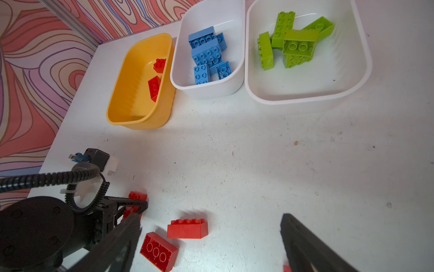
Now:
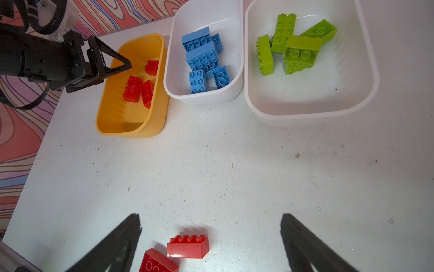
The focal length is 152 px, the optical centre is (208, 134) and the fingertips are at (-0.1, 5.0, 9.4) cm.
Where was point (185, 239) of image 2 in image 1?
[185, 221]
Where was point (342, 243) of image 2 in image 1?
[339, 226]
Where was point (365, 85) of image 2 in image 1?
[360, 72]
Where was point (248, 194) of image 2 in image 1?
[247, 180]
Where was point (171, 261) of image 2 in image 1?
[170, 244]
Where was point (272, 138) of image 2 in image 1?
[272, 127]
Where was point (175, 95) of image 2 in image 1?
[180, 86]
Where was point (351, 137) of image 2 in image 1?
[349, 125]
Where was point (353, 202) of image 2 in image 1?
[350, 186]
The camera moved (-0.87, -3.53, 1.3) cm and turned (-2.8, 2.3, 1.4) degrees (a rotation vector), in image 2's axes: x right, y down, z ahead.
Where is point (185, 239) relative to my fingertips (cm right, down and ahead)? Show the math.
In image 1: (185, 221)
Lens distortion: small
Without the rotation = (185, 221) rotated by (2.8, -2.3, -1.4) degrees = (181, 213)
Parallax in y = 213 - 239 = -26 px
Pixels from centre = 213 - 134 = 79 px
Depth = (focal length * move down - pixels from centre * move ahead) / parallax = (152 * (-3.53) - 79 * 1.3) / (-26) = (-536.56 - 102.7) / (-26) = -639.26 / (-26) = 24.6 cm
Right of the camera: about -3.7 cm
Down from the camera: about 15.8 cm
Offset = (right, down, depth) - fingertips = (-3.7, 15.8, 24.6) - (-0.1, 5.0, 9.4) = (-3.6, 10.8, 15.2) cm
Between the fingers? no
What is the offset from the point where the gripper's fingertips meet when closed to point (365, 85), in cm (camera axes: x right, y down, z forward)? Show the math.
In image 1: (360, 72)
Lens distortion: small
Without the rotation = (360, 72) rotated by (2.8, -2.3, -1.4) degrees = (350, 62)
Parallax in y = 62 - 85 = -23 px
Pixels from centre = 62 - 134 = -72 px
Depth = (focal length * move down - pixels from centre * move ahead) / parallax = (152 * (-3.53) - (-72) * 1.3) / (-23) = (-536.56 - (-93.6)) / (-23) = -442.96 / (-23) = 19.3 cm
Right of the camera: about 20.0 cm
Down from the camera: about -5.9 cm
Offset = (right, down, depth) - fingertips = (20.0, -5.9, 19.3) - (-0.1, 5.0, 9.4) = (20.1, -10.9, 9.9) cm
Between the fingers? no
